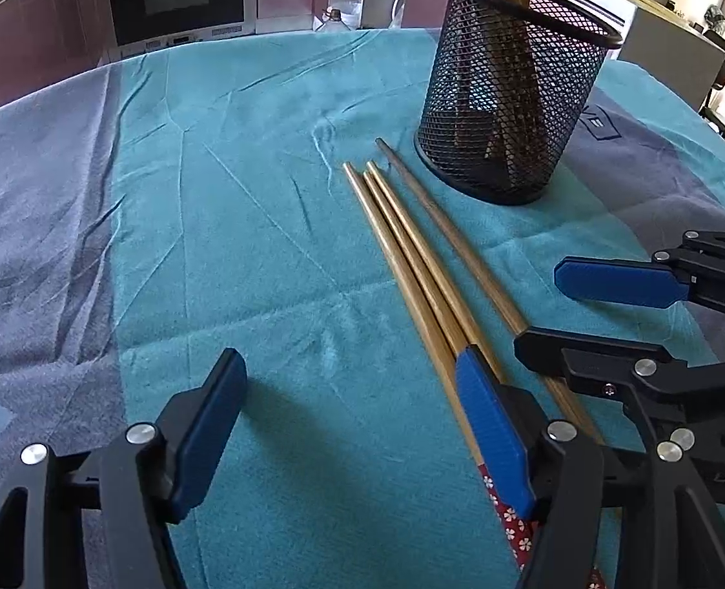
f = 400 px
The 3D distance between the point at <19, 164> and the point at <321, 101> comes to 7.9 in.
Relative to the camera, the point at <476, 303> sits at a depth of 6.1 in.
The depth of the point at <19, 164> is 6.5 in.
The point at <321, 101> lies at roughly 8.8 in from the camera.
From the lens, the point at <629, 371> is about 3.9 in away.
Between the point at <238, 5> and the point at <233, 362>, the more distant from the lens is the point at <238, 5>.
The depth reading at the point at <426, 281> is 6.1 in.
